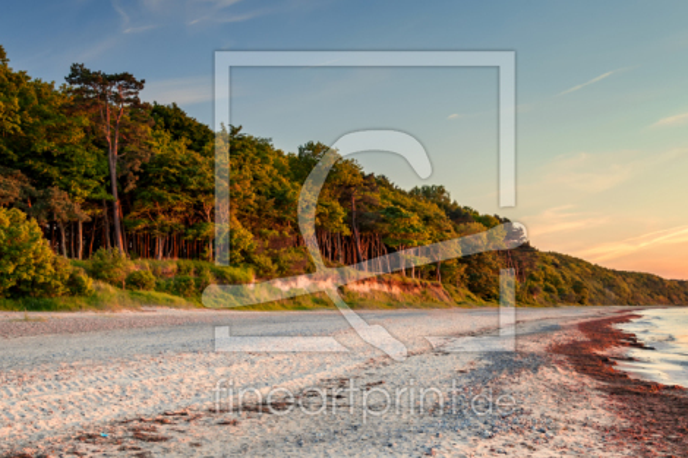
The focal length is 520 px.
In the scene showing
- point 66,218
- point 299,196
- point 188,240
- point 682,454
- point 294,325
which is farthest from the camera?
point 299,196

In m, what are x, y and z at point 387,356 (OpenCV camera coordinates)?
(1.22, 3.55, 14.24)

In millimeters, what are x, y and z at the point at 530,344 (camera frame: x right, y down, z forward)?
(7088, 4395, 19175)

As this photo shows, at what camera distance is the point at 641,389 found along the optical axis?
10650mm

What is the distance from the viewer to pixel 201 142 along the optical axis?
5179 cm

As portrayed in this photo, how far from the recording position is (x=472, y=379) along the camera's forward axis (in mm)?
10617

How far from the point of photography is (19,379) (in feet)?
28.7

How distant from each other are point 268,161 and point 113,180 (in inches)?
789

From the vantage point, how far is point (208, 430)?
6636 millimetres

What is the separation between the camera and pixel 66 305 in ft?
75.7

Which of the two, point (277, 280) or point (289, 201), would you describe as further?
point (289, 201)

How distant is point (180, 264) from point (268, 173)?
1740 centimetres

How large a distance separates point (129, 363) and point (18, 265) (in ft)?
47.1

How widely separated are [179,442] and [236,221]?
125 feet

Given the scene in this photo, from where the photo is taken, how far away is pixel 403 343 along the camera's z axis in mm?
17684

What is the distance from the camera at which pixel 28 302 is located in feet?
72.9

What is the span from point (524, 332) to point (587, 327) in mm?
10133

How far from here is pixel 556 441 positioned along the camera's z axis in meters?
6.25

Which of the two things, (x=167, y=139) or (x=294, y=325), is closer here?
(x=294, y=325)

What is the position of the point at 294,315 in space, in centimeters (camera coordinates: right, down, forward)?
(-282, 508, 3021)

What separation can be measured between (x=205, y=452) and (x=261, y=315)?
935 inches

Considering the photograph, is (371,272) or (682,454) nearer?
(682,454)

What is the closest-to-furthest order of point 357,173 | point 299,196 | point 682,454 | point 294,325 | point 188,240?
point 682,454, point 294,325, point 188,240, point 299,196, point 357,173
